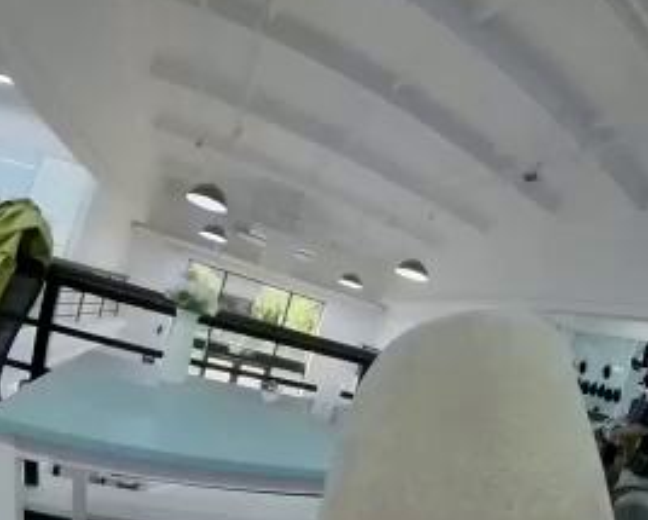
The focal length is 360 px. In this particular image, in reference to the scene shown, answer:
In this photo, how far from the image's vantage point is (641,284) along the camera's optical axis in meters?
2.879

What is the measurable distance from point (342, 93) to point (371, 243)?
11.348 feet

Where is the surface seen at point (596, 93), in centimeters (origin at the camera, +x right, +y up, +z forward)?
(217.9, 162.7, 260.5)

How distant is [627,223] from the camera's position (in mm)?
3381

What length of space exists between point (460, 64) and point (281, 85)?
91.90 inches

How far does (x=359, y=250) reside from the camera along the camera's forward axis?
7.660 meters

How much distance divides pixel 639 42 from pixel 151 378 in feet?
10.358

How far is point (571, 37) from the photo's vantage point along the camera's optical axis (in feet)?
7.614

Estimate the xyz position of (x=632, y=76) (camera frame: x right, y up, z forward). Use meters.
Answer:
(2.223, 1.657, 2.203)

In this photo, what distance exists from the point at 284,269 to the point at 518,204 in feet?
16.655

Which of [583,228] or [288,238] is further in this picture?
[288,238]

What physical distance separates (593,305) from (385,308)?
489.8 centimetres

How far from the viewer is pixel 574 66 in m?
2.539

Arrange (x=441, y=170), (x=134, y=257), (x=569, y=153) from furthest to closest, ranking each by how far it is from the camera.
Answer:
(x=134, y=257)
(x=441, y=170)
(x=569, y=153)

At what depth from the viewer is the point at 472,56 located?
3.149 metres

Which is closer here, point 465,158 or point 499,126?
point 499,126

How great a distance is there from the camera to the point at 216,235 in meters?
7.705

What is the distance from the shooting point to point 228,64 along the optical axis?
4721 millimetres

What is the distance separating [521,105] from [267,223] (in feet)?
18.095

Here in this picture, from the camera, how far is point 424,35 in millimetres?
3237

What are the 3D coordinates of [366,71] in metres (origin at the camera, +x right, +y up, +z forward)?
(0.355, 2.071, 4.037)

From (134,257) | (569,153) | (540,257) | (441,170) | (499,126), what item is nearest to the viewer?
(569,153)

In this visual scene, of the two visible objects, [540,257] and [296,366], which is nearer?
[540,257]
